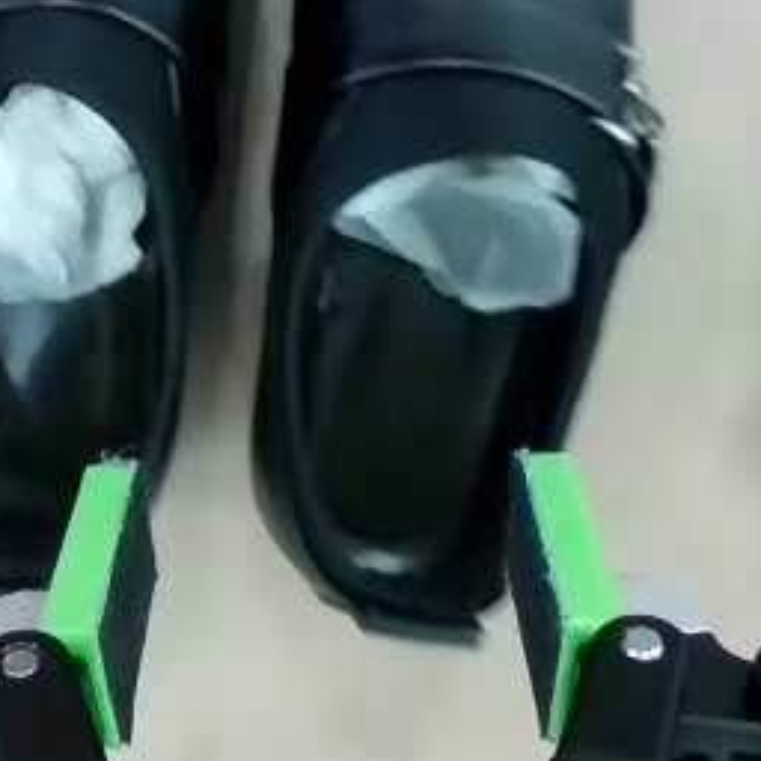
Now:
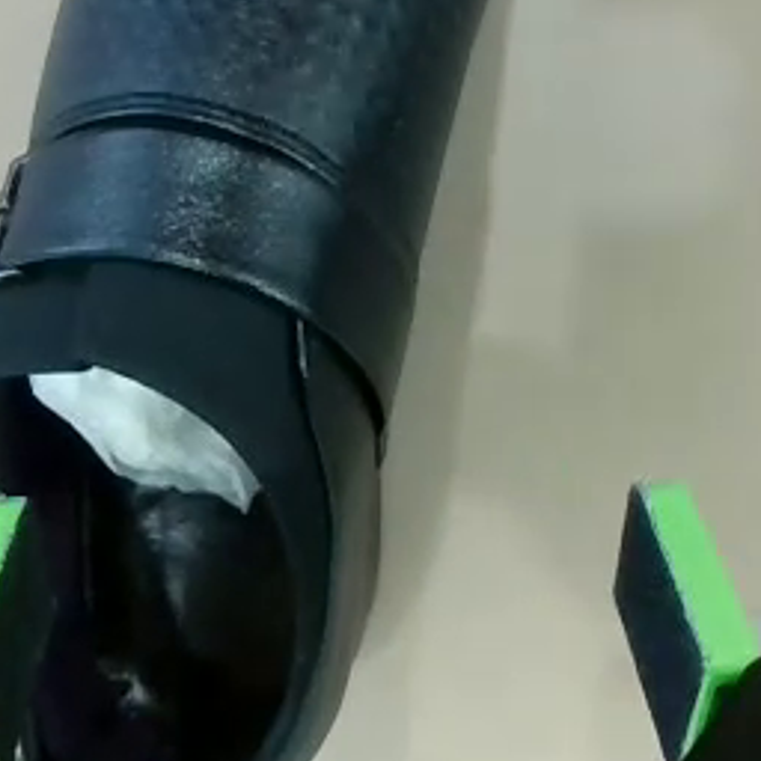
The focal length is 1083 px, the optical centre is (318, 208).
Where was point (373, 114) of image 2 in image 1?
moved
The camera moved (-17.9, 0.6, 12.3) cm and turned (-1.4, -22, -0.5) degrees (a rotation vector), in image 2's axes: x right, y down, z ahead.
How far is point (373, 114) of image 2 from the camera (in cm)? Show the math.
In image 1: it moved, so can't triangulate
Estimated depth ≈ 17.5 cm
